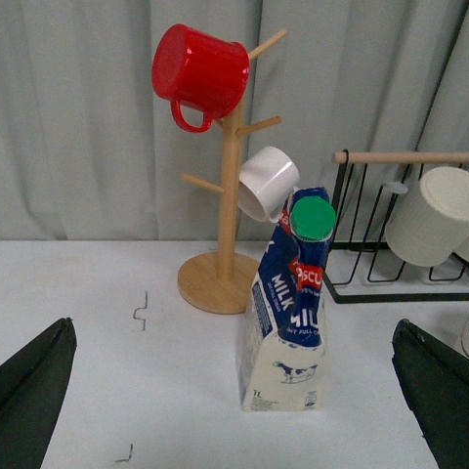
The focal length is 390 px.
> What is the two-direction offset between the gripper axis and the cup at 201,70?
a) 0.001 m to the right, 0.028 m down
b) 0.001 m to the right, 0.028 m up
b
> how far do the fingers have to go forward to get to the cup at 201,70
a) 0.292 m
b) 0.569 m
a
